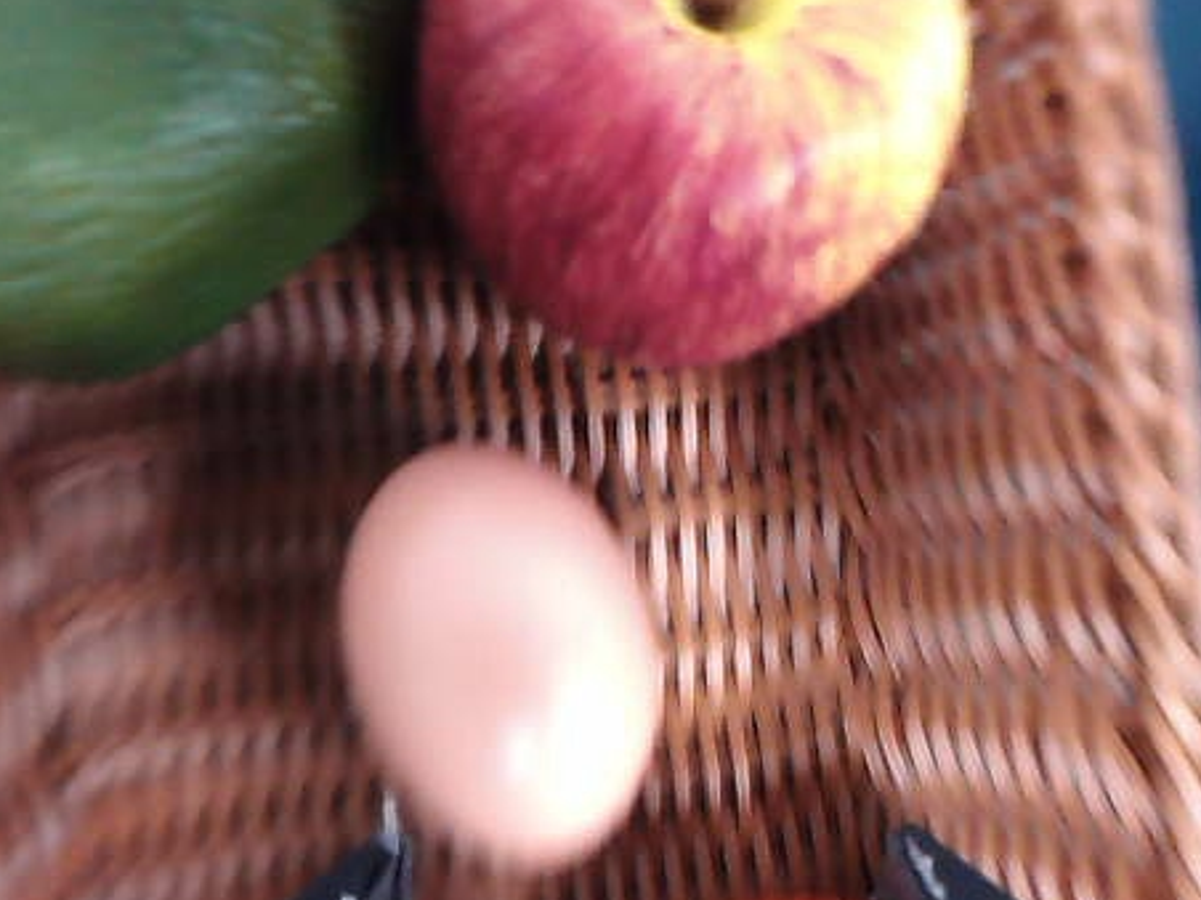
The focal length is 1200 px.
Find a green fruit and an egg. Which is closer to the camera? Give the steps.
Green fruit: pixel (107, 142), depth ≈ 13.8 cm
Egg: pixel (498, 649), depth ≈ 15.8 cm
Compare the depths: 13.8 < 15.8
Closer: green fruit
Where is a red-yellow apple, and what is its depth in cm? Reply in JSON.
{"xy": [692, 128], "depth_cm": 13.1}
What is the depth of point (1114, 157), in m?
0.16
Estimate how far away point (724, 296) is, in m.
0.15
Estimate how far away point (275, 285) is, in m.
0.17
